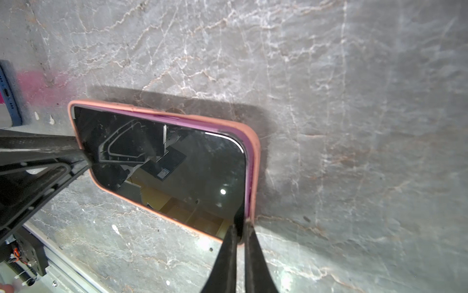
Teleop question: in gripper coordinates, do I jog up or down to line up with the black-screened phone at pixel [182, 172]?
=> Up.
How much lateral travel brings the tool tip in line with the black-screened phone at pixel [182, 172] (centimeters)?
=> Left 3.6 cm.
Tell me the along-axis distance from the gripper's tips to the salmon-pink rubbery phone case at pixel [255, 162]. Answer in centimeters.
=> 1.4 cm.
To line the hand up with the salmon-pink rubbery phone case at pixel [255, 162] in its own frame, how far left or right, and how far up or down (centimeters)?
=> Right 1.0 cm and up 3.7 cm.
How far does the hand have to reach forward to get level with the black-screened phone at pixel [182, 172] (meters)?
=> 0.027 m.
